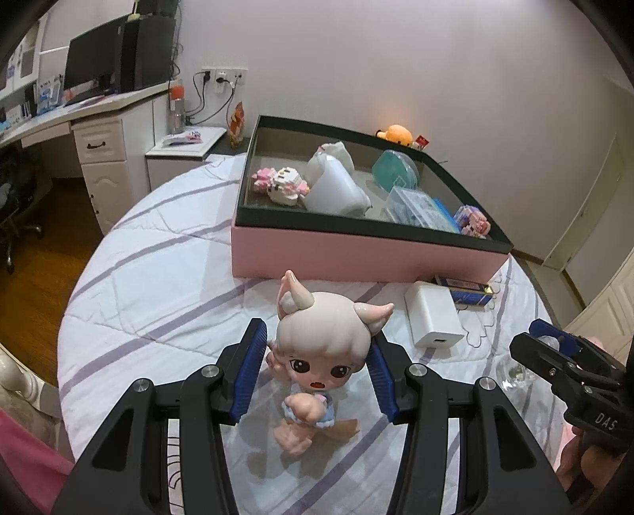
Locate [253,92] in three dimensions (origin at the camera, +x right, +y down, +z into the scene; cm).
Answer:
(-30.0, -86.9, 102.3)

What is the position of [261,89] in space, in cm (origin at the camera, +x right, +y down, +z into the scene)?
(-25.5, -88.1, 101.2)

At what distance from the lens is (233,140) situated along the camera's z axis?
41.52 inches

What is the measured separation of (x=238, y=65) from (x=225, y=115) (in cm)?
29.6

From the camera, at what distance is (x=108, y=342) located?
0.355 ft

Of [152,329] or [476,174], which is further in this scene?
[476,174]

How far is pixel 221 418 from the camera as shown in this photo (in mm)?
61

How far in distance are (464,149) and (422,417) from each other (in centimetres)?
172.0

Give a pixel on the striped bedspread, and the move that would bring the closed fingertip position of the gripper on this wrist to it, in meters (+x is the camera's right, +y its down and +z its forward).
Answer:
(158,285), offset (-0.107, -0.017, 0.017)

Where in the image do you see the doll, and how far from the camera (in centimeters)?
[325,356], 8.5 centimeters

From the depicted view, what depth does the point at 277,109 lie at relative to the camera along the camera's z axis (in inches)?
43.30

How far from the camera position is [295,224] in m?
0.148

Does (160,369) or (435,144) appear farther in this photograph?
(435,144)

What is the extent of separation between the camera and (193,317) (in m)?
0.140

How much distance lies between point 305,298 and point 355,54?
1339 mm

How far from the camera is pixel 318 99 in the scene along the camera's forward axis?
3.516ft

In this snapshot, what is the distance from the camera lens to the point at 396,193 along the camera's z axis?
25.5cm

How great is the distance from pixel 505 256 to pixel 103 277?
1.264 feet

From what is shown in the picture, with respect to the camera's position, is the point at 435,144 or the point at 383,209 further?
the point at 435,144
